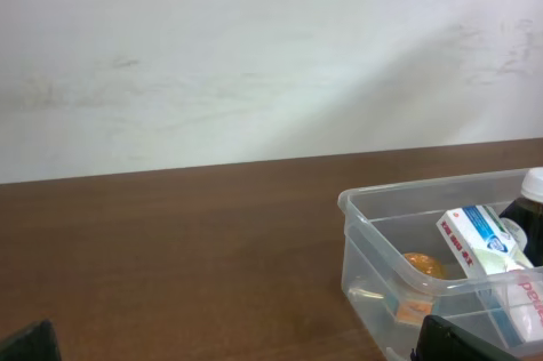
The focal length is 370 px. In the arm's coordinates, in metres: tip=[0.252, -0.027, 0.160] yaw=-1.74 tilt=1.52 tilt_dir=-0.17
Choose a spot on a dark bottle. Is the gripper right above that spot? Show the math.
Dark bottle: at (528, 216)
Going straight down, the gripper lands: below the picture
Offset right in the picture ~ 0.254 m
Offset up in the picture ~ 0.216 m
Picture right, in the arm's axes = (cos(yaw), sin(yaw)) = (cos(-1.74), sin(-1.74)) = (-0.168, -0.986)
Picture up, in the arm's axes = (-sin(yaw), cos(yaw)) = (0.986, -0.168)
Move = offset right * picture right + offset up * picture up = 0.254 * (-0.168, -0.986) + 0.216 * (0.986, -0.168) = (0.170, -0.287) m
Goal = tip + move = (0.252, -0.027) + (0.170, -0.287) = (0.422, -0.314) m
Distance to move = sqrt(0.170**2 + (-0.287)**2) = 0.334 m
Lined up (within 0.02 m)? 0.334 >= 0.02, so no
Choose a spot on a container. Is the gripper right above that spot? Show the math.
Container: at (393, 211)
Going straight down, the gripper lands: below the picture
Offset right in the picture ~ 0.137 m
Offset up in the picture ~ 0.225 m
Picture right, in the arm's axes = (cos(yaw), sin(yaw)) = (cos(-1.74), sin(-1.74)) = (-0.168, -0.986)
Picture up, in the arm's axes = (-sin(yaw), cos(yaw)) = (0.986, -0.168)
Move = offset right * picture right + offset up * picture up = 0.137 * (-0.168, -0.986) + 0.225 * (0.986, -0.168) = (0.199, -0.173) m
Goal = tip + move = (0.252, -0.027) + (0.199, -0.173) = (0.451, -0.200) m
Distance to move = sqrt(0.199**2 + (-0.173)**2) = 0.264 m
Lined up (within 0.02 m)? 0.264 >= 0.02, so no
